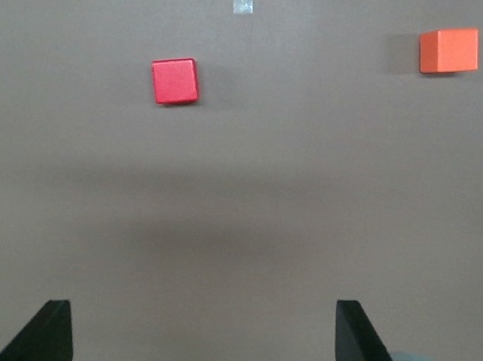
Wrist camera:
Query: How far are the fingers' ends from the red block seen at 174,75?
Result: 14.9 in.
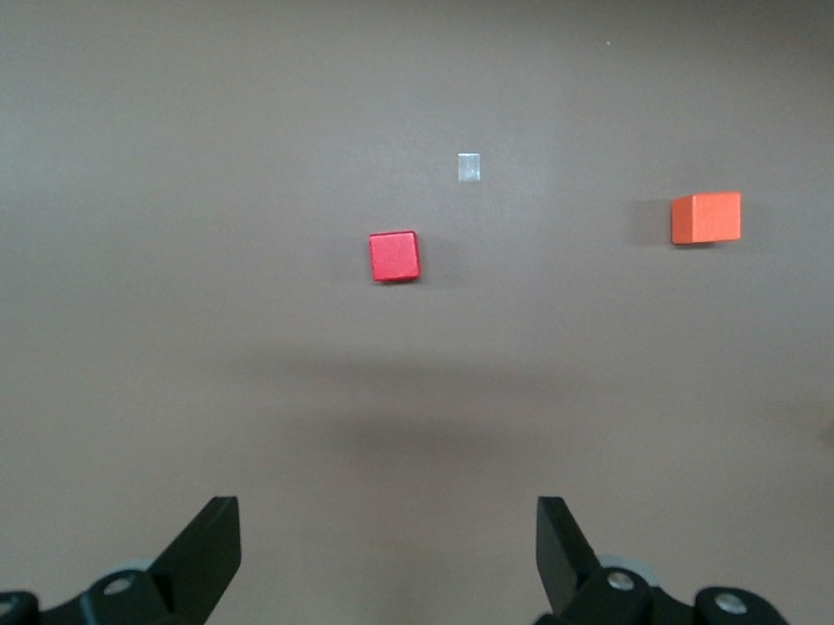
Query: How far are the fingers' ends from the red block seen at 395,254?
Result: 15.1 in.
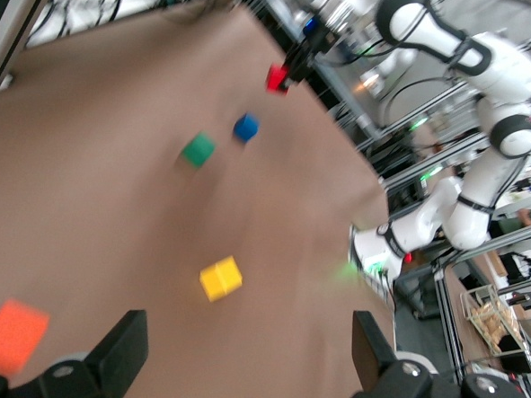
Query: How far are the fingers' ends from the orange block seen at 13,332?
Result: 13.8 in.
